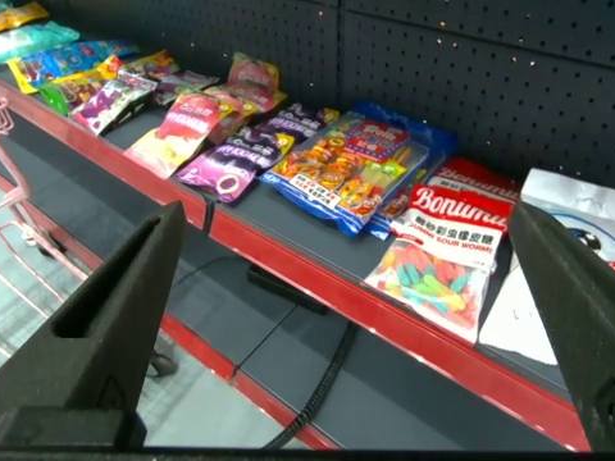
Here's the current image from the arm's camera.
1. When you look at this photo, can you tell me which of the two, pixel x=311, y=49 or pixel x=454, y=354, is positioned farther away from the camera that took it?
[a] pixel x=454, y=354 [b] pixel x=311, y=49
b
2. When you look at this photo, can you tell me which of the two, pixel x=176, y=439 or pixel x=400, y=85, is positioned farther away from the camera that took it?
[a] pixel x=400, y=85 [b] pixel x=176, y=439
b
3. When you look at this photo, can you tell me which of the two, pixel x=246, y=295 or pixel x=342, y=73, is positioned farther away from the camera that took it?
[a] pixel x=246, y=295 [b] pixel x=342, y=73
a
